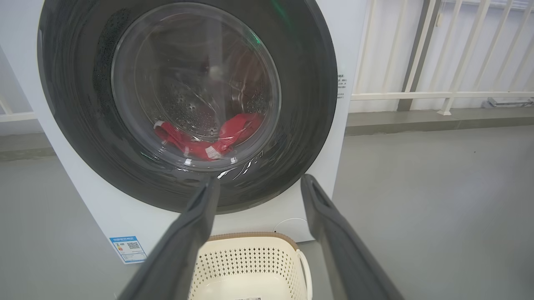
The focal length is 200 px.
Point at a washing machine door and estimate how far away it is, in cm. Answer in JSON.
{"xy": [306, 83], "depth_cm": 37.2}
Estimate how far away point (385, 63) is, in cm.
122.7
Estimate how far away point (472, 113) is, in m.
1.35
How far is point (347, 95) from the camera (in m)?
0.40
